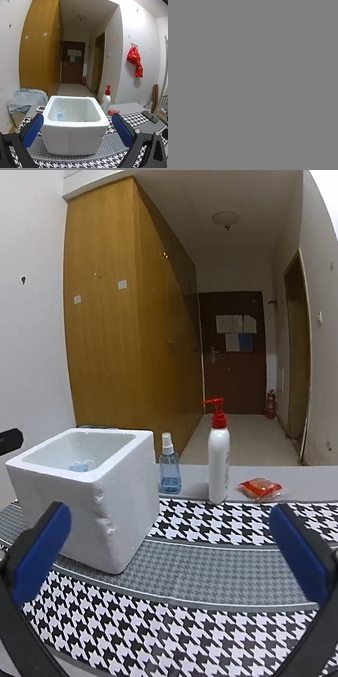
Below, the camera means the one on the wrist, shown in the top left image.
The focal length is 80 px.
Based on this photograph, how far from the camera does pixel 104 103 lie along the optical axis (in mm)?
427

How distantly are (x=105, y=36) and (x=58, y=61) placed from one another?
1.701 meters

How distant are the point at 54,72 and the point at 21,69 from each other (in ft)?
3.065

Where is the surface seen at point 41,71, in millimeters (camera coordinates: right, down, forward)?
(-710, -224, 1246)

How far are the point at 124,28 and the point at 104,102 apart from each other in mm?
1592

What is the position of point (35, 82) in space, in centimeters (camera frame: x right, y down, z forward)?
(-83.8, -3.7, 127.6)

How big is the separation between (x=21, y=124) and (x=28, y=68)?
1195mm

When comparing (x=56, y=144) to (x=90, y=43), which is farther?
(x=90, y=43)

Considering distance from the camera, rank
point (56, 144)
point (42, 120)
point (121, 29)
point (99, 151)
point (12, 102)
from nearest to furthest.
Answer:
point (42, 120), point (56, 144), point (99, 151), point (12, 102), point (121, 29)

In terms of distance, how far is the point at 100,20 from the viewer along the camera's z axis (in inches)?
80.92

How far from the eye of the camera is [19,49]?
3.430 feet

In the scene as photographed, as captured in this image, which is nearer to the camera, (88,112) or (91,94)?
(88,112)

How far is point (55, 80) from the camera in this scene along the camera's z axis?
7.236 ft

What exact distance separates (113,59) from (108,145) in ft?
5.454

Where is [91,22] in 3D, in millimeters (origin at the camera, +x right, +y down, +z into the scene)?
(319, -2196, 2345)

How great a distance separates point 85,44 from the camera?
3.645 m

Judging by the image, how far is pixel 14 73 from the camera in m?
1.012

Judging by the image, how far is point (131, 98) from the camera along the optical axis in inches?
63.52

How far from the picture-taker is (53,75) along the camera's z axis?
187.7cm

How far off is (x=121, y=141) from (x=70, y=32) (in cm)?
420.2

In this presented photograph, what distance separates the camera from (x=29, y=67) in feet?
3.888

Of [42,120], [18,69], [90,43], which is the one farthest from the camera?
[90,43]
